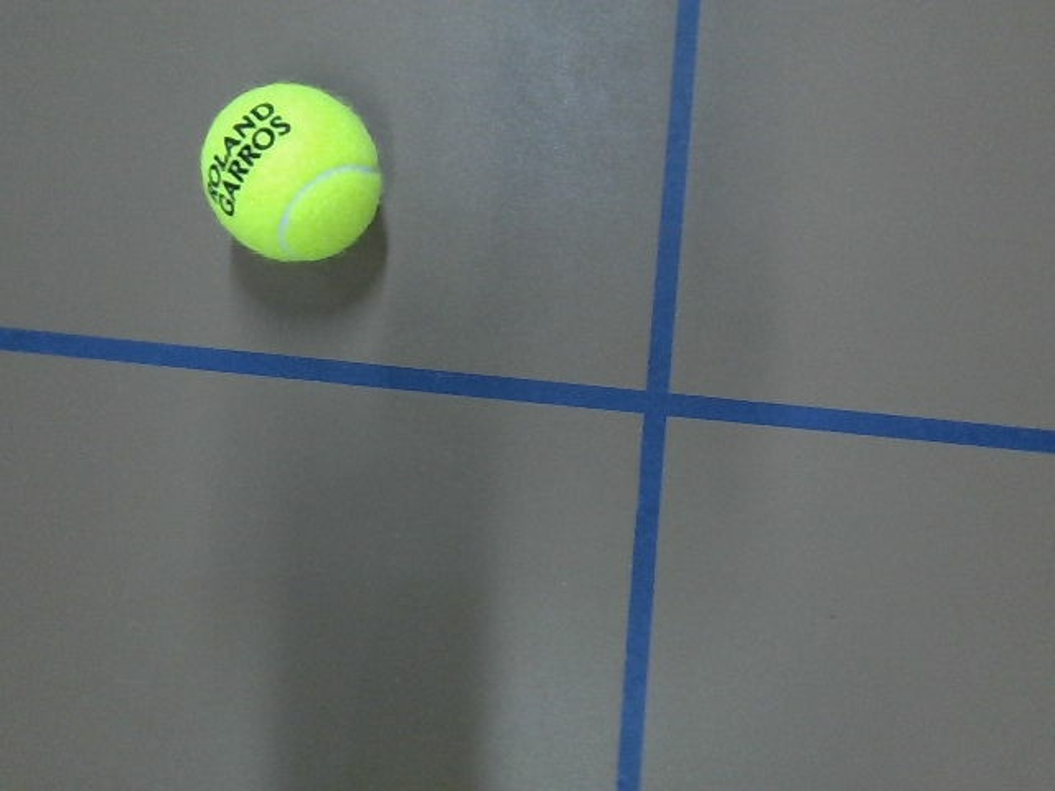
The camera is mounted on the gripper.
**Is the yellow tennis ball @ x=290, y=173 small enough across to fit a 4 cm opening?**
No

